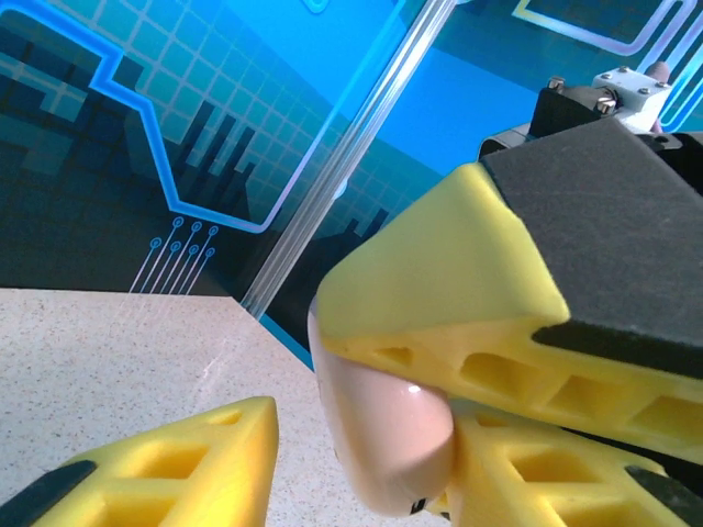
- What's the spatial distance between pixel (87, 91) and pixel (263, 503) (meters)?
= 0.486
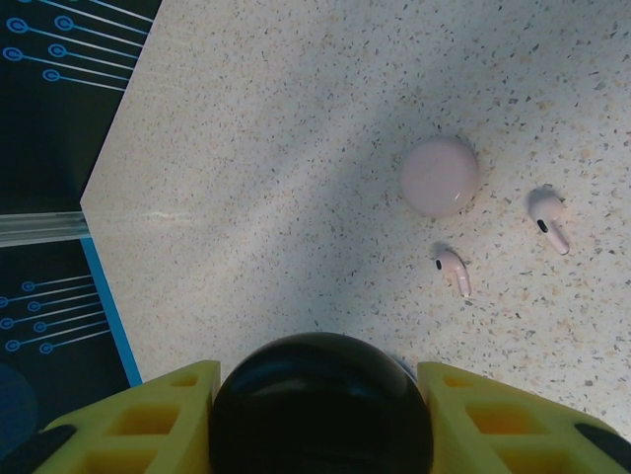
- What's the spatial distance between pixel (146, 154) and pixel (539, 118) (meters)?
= 0.455
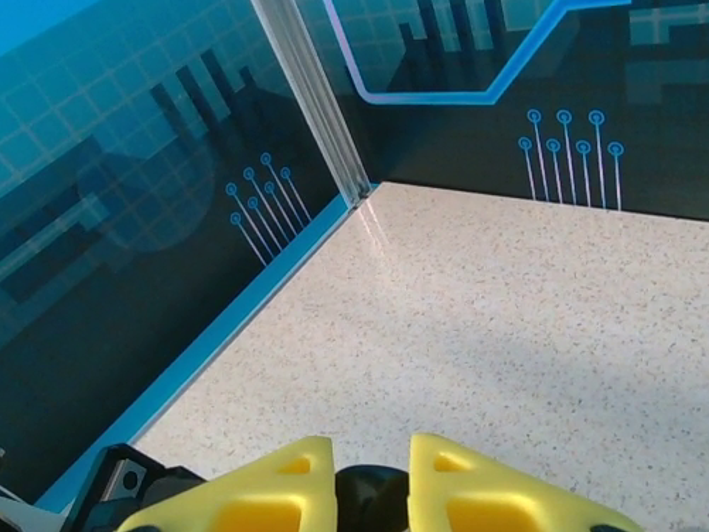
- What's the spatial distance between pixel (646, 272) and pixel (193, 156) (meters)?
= 0.567
